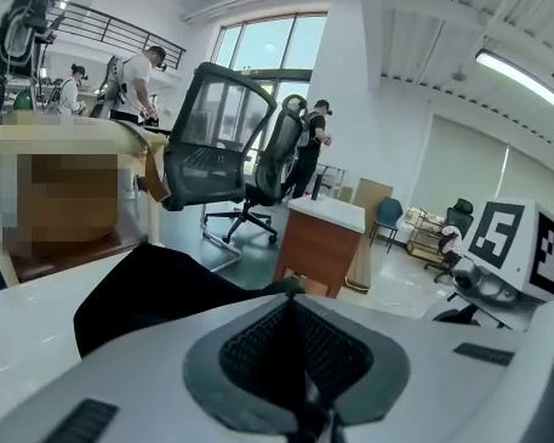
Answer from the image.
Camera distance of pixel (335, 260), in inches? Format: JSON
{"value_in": 37.4}
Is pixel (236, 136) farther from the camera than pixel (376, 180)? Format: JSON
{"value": false}
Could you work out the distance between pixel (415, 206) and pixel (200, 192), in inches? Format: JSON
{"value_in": 137.3}
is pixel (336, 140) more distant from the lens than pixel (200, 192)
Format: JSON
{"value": true}
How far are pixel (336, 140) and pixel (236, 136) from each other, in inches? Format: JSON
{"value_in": 111.2}
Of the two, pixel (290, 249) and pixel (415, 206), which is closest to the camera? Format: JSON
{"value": "pixel (290, 249)"}
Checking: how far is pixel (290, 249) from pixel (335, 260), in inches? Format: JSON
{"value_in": 10.3}
